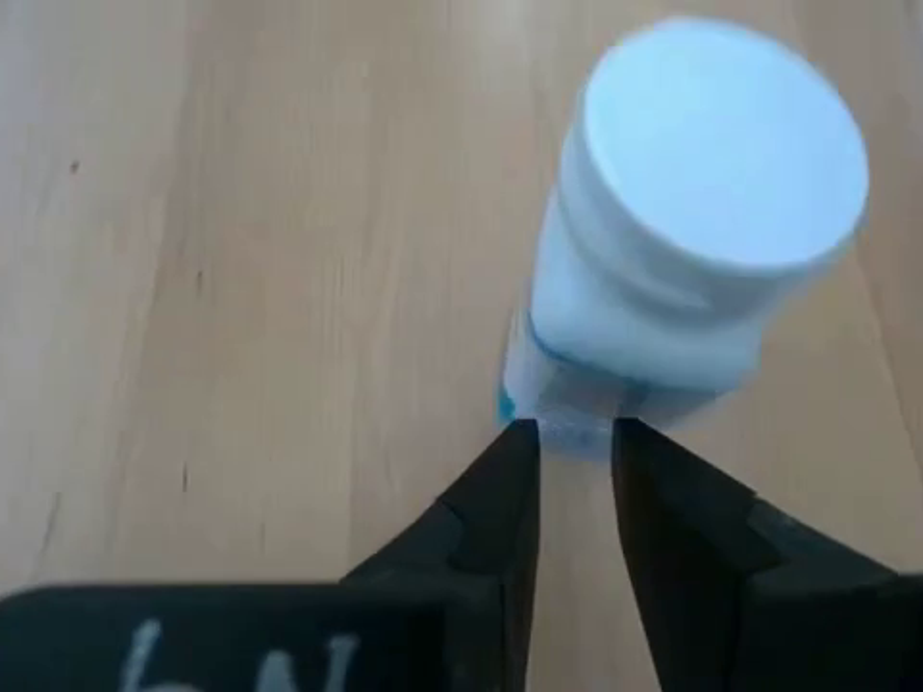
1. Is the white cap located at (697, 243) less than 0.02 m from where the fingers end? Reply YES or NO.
NO
